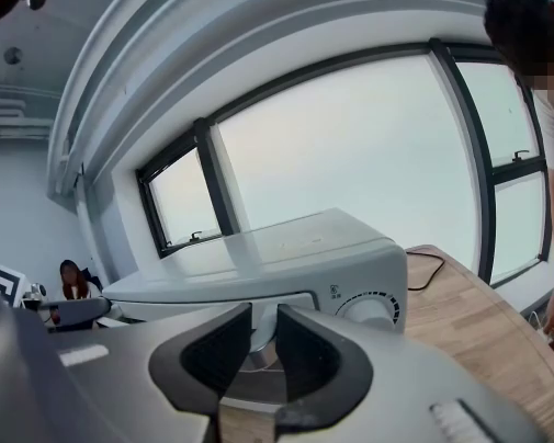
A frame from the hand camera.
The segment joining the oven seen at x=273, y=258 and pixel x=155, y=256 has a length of 1702 mm.
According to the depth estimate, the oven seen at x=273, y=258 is 155 mm from the camera.
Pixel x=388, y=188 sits 822 mm from the camera.
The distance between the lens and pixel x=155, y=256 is 1346 mm.
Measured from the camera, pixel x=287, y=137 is 931 mm away.
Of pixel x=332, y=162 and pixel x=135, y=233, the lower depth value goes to pixel x=332, y=162.
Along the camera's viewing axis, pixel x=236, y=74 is 689 mm out.
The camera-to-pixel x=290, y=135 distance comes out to 924 mm.
